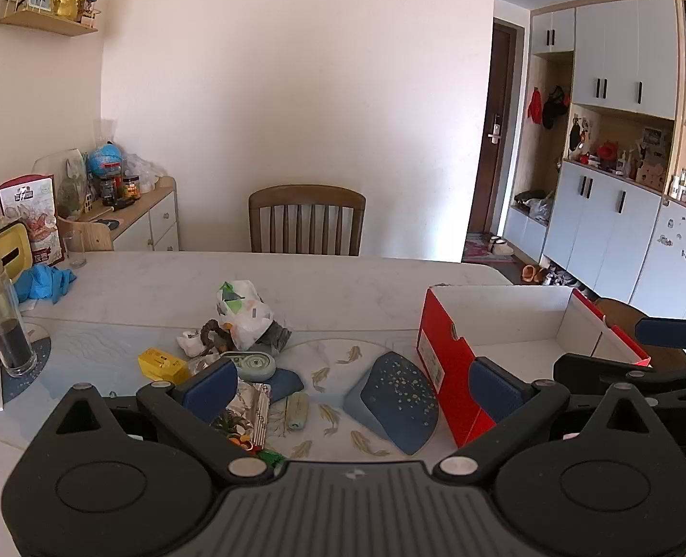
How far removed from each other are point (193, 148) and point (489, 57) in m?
1.292

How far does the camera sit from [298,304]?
2.092ft

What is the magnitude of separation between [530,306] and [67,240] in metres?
0.978

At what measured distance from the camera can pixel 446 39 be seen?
1.192 metres

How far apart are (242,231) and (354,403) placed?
1.172 metres

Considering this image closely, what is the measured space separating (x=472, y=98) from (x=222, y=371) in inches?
60.99

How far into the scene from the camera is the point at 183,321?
0.558 m

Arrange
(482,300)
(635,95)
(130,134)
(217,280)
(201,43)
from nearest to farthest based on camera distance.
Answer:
1. (482,300)
2. (217,280)
3. (201,43)
4. (130,134)
5. (635,95)

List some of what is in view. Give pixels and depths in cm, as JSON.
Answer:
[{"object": "wooden chair", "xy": [307, 219], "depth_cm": 142.4}, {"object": "red cardboard box", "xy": [446, 368], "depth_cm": 42.5}, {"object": "crumpled white plastic bag", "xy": [243, 313], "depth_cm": 49.2}, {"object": "small green eraser-like bar", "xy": [297, 410], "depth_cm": 39.9}, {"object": "pale green oval case", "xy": [256, 366], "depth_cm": 46.2}, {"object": "blue cloth", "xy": [44, 282], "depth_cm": 55.7}]

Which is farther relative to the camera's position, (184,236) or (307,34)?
(184,236)

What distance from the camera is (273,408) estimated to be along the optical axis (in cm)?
41.6

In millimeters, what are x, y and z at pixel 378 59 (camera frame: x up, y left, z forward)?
(856, -134, 1215)

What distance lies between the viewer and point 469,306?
1.693ft

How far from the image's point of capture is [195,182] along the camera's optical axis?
1.344 metres

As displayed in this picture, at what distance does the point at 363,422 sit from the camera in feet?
1.327

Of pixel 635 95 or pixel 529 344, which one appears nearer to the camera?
pixel 529 344

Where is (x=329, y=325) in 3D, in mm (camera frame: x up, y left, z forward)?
(-77, 23, 585)

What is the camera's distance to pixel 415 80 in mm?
1266
